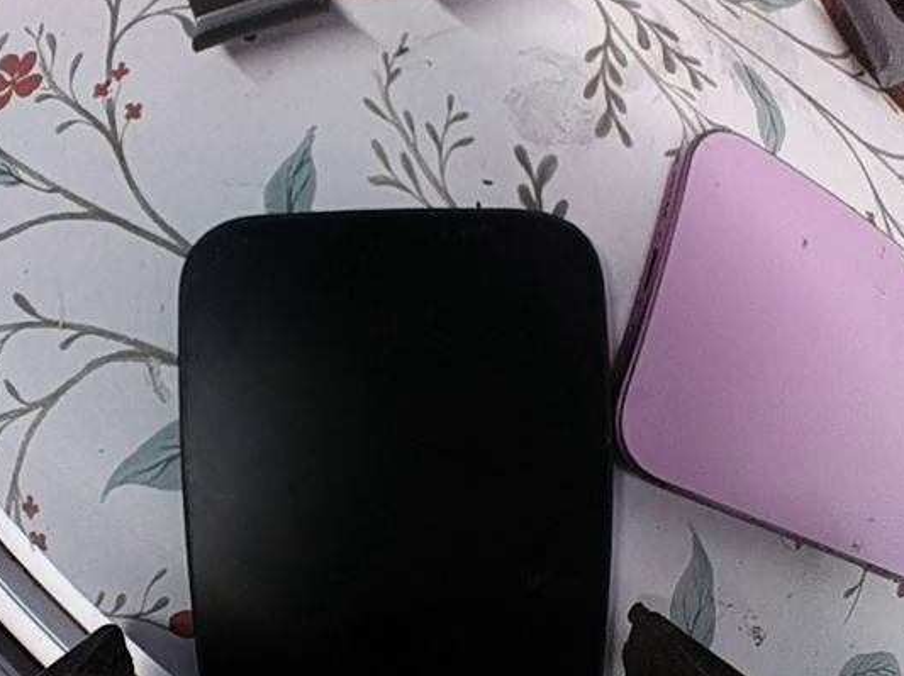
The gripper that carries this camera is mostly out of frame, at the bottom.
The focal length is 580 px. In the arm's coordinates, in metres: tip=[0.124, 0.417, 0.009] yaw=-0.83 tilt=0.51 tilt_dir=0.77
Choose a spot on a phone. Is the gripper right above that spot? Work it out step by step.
Phone: pixel (767, 392)
Spot straight below the gripper: (380, 660)
Offset right in the picture ~ 0.079 m
Offset up in the picture ~ 0.045 m
Picture right, in the arm's axes = (cos(yaw), sin(yaw)) = (cos(-0.83), sin(-0.83)) = (0.675, -0.738)
Picture up, in the arm's axes = (-sin(yaw), cos(yaw)) = (0.738, 0.675)
Move = offset right * picture right + offset up * picture up = 0.079 * (0.675, -0.738) + 0.045 * (0.738, 0.675) = (0.087, -0.028) m
New position = tip + move = (0.124, 0.417) + (0.087, -0.028) = (0.211, 0.389) m
Length of the move = sqrt(0.087**2 + (-0.028)**2) = 0.091 m
Lined up (within 0.02 m)? 0.091 >= 0.02, so no
